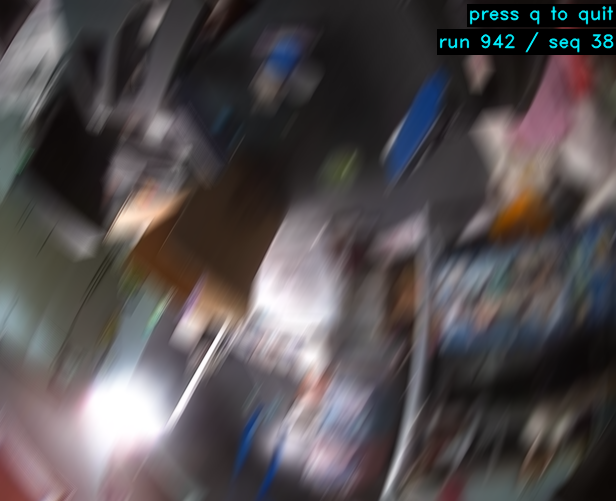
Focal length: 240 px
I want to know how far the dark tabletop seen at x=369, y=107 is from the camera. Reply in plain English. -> I'd estimate 213 millimetres.
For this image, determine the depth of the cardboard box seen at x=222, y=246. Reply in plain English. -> About 257 millimetres from the camera.
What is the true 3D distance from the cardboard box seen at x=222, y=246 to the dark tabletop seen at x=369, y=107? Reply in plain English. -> Close to 221 millimetres.
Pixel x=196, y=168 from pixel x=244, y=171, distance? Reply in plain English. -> Approximately 103 millimetres.
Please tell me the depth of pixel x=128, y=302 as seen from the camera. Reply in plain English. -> 1473 millimetres.
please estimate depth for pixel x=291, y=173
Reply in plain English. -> Roughly 309 millimetres from the viewpoint.
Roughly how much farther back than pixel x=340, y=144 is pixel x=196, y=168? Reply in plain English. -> Roughly 88 millimetres.
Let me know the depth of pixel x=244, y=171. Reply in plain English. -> Estimated at 312 millimetres.
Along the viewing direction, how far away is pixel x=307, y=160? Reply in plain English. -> I'd estimate 287 millimetres.
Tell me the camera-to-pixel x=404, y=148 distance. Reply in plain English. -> I'd estimate 96 millimetres.
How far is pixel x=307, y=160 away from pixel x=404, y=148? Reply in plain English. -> 205 millimetres
